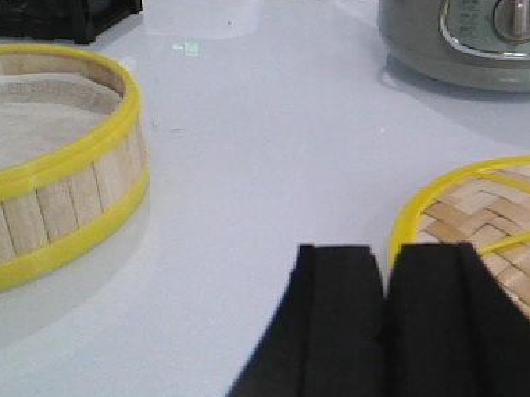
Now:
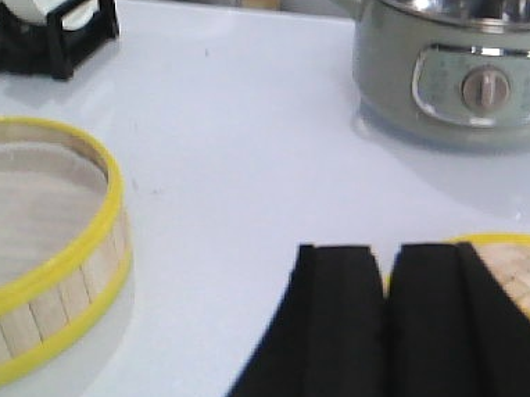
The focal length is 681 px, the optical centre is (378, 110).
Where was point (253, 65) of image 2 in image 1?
[276, 31]
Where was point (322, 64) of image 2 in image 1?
[346, 30]
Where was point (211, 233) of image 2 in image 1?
[232, 163]
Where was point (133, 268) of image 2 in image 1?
[150, 191]
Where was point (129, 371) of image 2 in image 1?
[143, 276]
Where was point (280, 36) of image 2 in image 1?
[304, 9]
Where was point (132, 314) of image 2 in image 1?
[148, 229]
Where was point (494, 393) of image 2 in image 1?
on the gripper
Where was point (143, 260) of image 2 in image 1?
[161, 184]
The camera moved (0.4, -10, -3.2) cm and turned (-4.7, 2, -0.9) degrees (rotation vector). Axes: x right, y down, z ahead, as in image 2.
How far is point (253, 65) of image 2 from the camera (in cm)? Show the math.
In image 1: (276, 31)
Lens distortion: small
With the camera's turn undone = (276, 31) rotated by (4.7, -2, 0.9) degrees = (252, -29)
Shift in y = -29 - 65 = -94 px
Pixels from centre = -29 - 110 = -139 px
Depth = (focal length * move down - pixels from centre * move ahead) / shift = (681 * (-10) - (-139) * (-3.2)) / (-94) = (-6810 - 444.8) / (-94) = -7254.8 / (-94) = 77.2 cm
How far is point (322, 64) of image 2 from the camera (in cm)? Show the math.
In image 1: (346, 30)
Lens distortion: small
With the camera's turn undone = (346, 30) rotated by (4.7, -2, 0.9) degrees = (323, -28)
Shift in y = -28 - 64 = -92 px
Pixels from centre = -28 - 110 = -138 px
Depth = (focal length * move down - pixels from centre * move ahead) / shift = (681 * (-10) - (-138) * (-3.2)) / (-92) = (-6810 - 441.6) / (-92) = -7251.6 / (-92) = 78.8 cm
